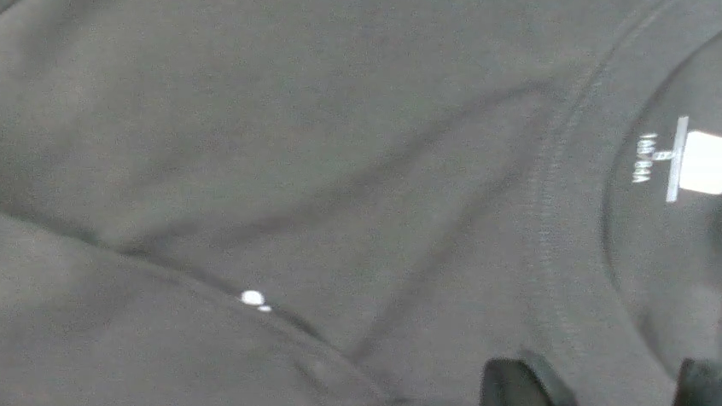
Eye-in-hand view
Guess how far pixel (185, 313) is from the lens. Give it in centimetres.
26.9 centimetres.

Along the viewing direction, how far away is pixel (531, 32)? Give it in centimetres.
28.1 centimetres.

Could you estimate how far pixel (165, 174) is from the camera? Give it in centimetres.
27.4 centimetres.

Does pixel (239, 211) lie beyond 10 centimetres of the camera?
Yes.

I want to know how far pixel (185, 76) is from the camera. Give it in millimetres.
278 millimetres.

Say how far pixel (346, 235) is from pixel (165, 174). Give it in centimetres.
6.8 centimetres.

